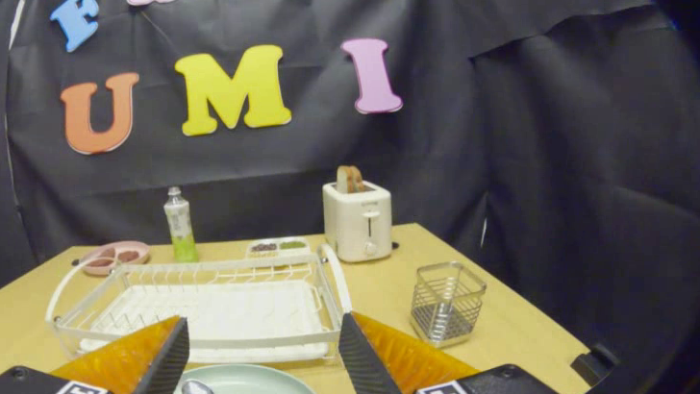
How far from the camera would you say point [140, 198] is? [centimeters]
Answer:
approximately 81.8 cm
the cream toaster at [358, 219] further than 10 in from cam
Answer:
yes
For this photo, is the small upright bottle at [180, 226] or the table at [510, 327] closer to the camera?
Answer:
the table
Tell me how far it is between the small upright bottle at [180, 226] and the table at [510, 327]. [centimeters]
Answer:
approximately 73.2 cm
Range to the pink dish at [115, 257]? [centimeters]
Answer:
approximately 64.0 cm
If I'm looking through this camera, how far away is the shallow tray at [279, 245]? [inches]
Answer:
approximately 31.9 in
